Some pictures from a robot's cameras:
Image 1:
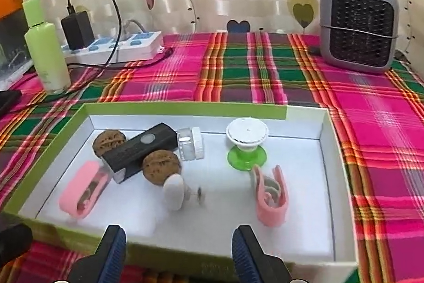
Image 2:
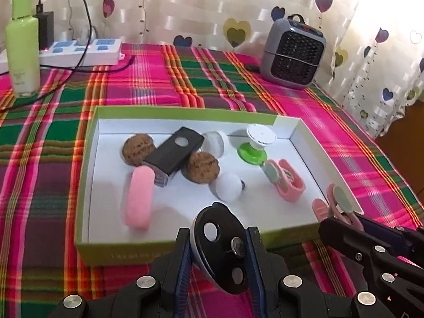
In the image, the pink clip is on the right.
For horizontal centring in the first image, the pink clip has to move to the right.
